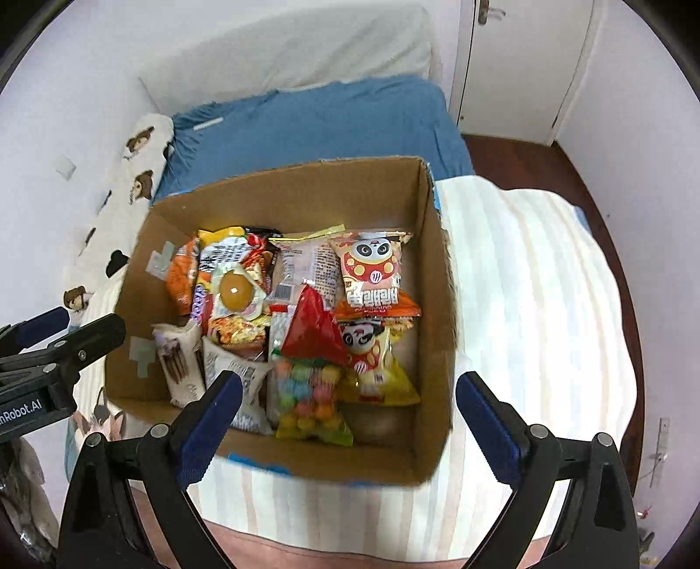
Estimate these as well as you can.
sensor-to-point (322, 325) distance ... 234 millimetres
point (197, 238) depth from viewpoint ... 315 millimetres
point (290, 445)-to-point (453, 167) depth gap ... 595 millimetres
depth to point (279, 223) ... 323 millimetres
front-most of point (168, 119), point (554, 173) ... point (168, 119)
